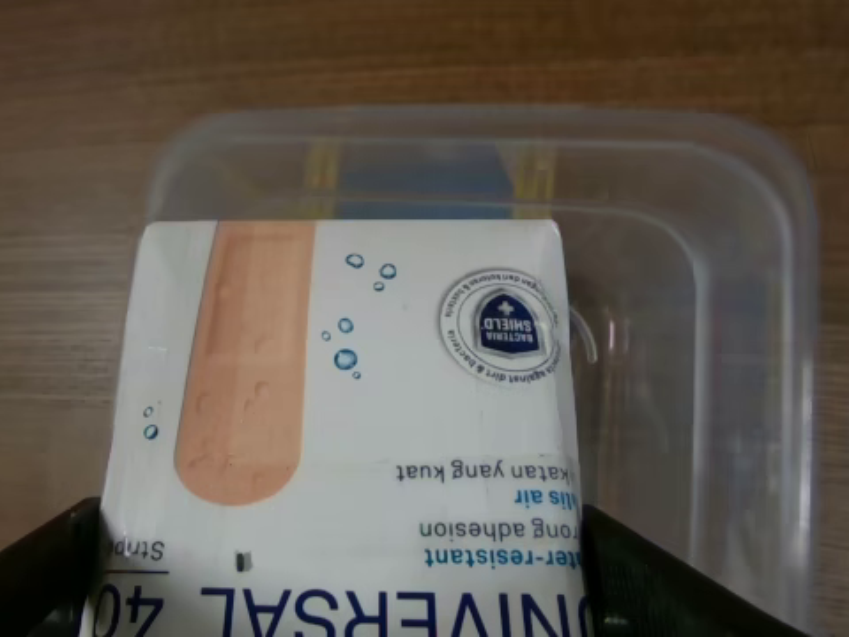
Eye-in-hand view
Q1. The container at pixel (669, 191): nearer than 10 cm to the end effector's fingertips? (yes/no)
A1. no

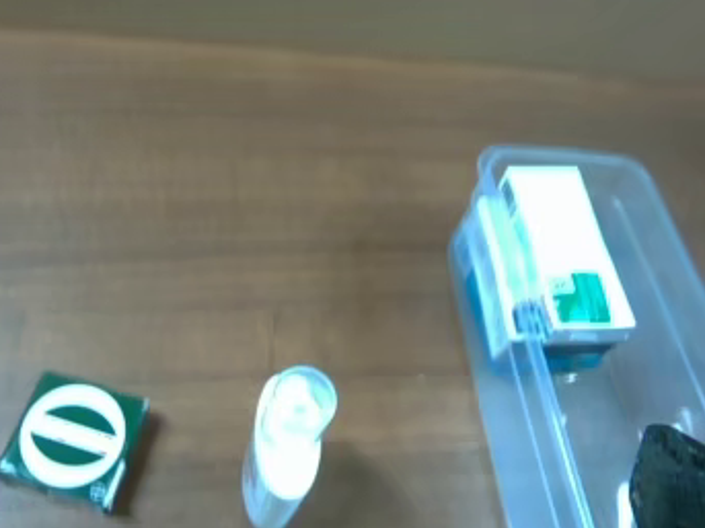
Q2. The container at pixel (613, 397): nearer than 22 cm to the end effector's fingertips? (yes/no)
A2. no

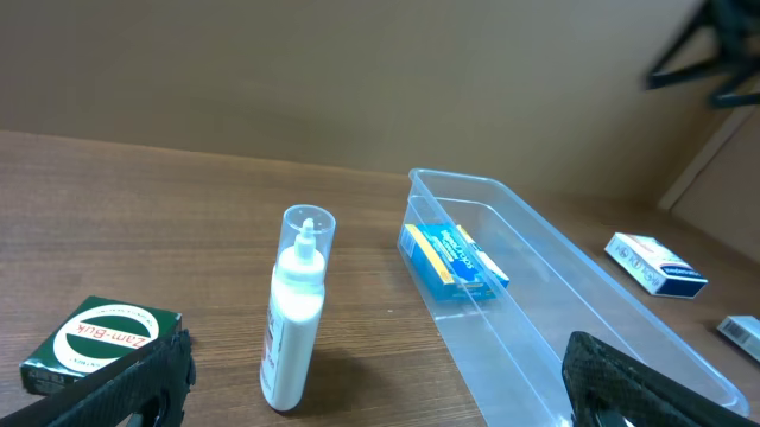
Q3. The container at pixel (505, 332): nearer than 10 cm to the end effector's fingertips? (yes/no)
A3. no

